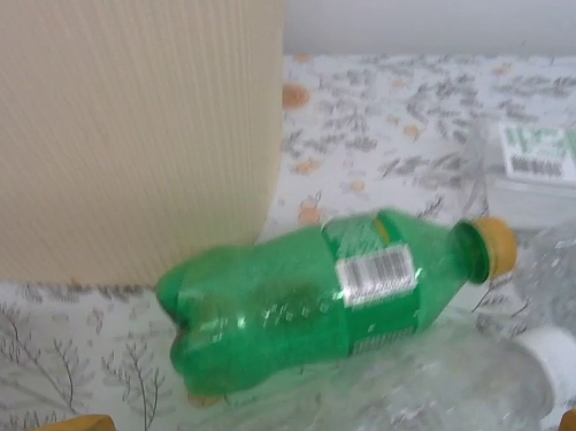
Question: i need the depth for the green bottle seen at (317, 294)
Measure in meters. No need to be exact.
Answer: Looks like 0.18 m.

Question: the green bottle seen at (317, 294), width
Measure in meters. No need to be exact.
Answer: Looks like 0.05 m.

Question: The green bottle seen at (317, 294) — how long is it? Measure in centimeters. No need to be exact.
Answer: Roughly 15 cm at its longest.

